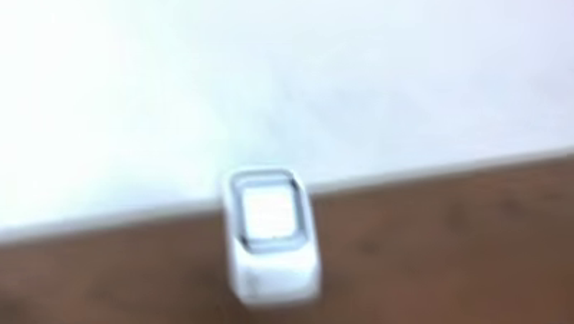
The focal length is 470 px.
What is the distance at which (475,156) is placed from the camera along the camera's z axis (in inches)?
25.95

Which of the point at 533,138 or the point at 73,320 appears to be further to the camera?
the point at 533,138

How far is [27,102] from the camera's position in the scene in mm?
454

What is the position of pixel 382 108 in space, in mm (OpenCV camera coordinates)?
(115, -63, 559)

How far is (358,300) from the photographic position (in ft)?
1.69

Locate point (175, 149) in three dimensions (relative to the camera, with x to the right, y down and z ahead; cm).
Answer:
(-12.6, -1.3, 52.8)

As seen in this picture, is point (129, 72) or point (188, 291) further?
point (188, 291)

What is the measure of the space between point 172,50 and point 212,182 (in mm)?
179

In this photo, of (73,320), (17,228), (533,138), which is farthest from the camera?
(533,138)

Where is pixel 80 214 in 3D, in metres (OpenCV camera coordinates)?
(-0.247, 0.063, 0.558)

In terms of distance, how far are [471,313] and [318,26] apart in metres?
0.35

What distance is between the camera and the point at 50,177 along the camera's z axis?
0.51 meters

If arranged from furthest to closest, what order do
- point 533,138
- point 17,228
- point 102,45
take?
point 533,138, point 17,228, point 102,45

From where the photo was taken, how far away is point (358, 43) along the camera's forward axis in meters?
0.49

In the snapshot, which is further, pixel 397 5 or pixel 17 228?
pixel 17 228

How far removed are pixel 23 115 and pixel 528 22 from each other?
21.60 inches

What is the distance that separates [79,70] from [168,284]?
24.5 cm

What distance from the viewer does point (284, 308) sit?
504 millimetres

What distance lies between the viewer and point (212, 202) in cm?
59.6

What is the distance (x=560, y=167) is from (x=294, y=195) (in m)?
0.46

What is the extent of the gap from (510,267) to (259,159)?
1.097 feet

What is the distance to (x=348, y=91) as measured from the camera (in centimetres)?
53.1

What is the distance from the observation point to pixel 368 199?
2.091 feet
